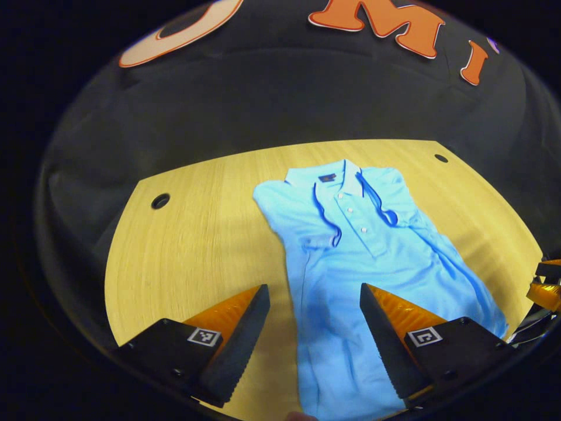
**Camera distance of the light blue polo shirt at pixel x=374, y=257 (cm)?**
~23.9 cm

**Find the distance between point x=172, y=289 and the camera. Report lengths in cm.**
~23.4 cm

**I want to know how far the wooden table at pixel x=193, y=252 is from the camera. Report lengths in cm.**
~28.1 cm

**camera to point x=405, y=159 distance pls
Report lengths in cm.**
~42.1 cm

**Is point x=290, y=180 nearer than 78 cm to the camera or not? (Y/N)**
Y

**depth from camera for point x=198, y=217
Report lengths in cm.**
~34.1 cm

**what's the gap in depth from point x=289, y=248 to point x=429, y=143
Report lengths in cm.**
~23.3 cm

